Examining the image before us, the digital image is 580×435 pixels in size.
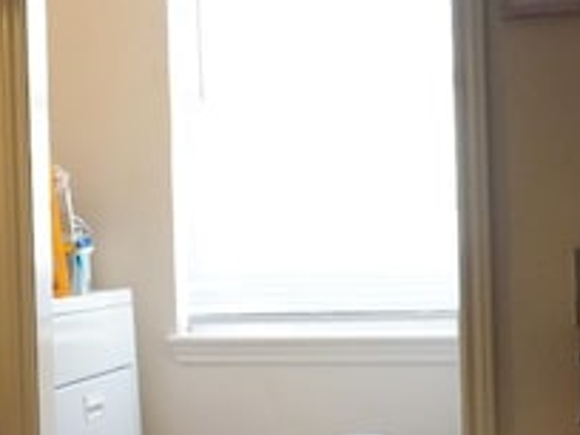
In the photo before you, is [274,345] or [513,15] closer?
[513,15]

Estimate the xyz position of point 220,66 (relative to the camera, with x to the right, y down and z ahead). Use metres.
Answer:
(-0.20, -0.42, 4.00)

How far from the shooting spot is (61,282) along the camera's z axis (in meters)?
3.43

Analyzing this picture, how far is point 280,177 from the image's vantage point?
3.96 m

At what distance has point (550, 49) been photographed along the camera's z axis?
8.90ft

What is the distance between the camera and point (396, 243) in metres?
3.91

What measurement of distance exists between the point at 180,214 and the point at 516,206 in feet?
4.57

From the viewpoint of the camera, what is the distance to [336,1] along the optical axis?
394cm

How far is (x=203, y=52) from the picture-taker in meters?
4.01

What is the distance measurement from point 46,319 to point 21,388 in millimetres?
157

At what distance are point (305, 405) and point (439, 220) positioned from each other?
61 cm

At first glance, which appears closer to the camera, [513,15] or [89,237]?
[513,15]

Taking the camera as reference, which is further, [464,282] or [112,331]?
[112,331]

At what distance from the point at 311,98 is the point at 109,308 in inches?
35.1

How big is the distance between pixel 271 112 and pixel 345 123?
207 mm

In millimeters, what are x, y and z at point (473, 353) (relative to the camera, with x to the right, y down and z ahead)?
(336, 255, 2721)

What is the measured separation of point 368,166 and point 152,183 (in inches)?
23.0

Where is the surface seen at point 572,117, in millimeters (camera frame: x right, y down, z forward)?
(507, -180, 2711)

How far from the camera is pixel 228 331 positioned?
3945 millimetres

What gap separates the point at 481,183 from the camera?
8.89 feet

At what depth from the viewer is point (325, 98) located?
3.95 m
